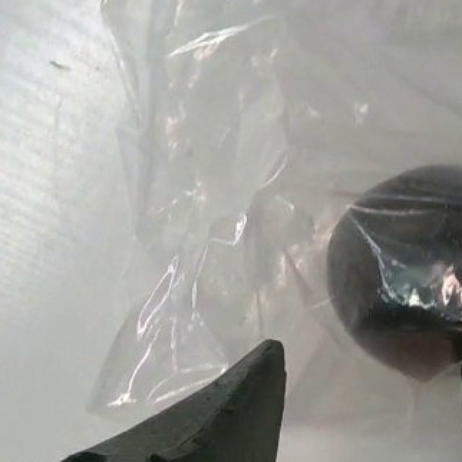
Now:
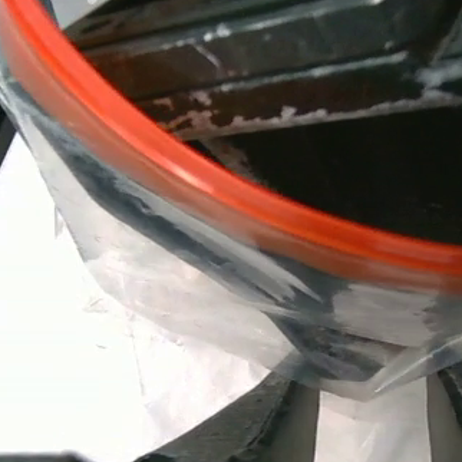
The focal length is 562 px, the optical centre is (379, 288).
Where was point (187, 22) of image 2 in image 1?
moved
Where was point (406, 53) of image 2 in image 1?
moved
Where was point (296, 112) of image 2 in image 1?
moved
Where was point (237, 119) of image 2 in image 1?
moved
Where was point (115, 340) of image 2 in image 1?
[76, 61]
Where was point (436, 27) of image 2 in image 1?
moved
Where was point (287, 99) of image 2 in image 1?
moved
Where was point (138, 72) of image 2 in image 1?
moved
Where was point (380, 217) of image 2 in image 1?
moved
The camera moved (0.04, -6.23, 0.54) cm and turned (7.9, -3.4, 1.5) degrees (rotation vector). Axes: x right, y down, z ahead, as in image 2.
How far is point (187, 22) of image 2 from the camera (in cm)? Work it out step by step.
In image 1: it moved, so can't triangulate
Estimated depth ≈ 5.2 cm
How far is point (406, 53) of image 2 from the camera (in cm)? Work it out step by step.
In image 1: it moved, so can't triangulate
Estimated depth ≈ 4.5 cm
